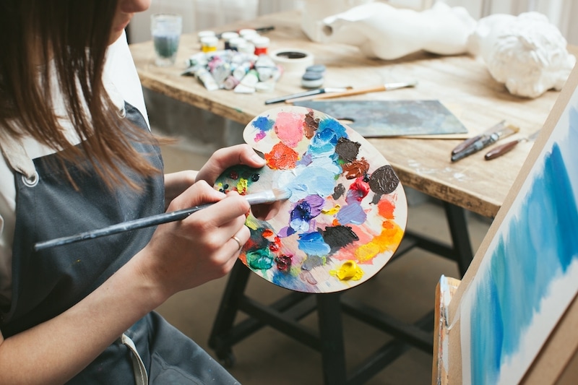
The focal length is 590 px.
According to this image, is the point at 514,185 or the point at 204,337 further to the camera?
the point at 204,337

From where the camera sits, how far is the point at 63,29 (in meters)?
0.66

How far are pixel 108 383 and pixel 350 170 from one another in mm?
496

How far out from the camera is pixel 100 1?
658mm

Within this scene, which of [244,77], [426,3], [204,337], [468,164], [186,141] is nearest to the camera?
[468,164]

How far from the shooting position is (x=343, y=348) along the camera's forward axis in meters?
1.48

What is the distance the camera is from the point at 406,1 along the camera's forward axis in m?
2.40

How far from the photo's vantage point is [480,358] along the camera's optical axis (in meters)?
0.65

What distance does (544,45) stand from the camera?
1.39 m

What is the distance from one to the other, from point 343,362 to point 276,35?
42.6 inches

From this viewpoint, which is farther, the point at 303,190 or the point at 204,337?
the point at 204,337

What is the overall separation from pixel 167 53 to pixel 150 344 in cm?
90

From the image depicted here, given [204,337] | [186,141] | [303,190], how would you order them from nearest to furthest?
[303,190] → [204,337] → [186,141]

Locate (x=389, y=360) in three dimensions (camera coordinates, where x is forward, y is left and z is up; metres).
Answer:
(1.65, -0.28, -0.47)

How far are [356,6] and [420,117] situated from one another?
70 cm

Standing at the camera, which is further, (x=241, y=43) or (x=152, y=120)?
(x=152, y=120)

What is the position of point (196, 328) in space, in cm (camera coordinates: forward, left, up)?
(196, 31, -45)

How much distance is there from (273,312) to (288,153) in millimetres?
801

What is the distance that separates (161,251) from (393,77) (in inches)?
39.8

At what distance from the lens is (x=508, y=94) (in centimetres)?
150

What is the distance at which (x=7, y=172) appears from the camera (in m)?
0.73

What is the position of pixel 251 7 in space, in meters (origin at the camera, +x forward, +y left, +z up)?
(2.88, 0.18, 0.90)

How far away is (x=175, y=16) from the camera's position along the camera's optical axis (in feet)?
5.57
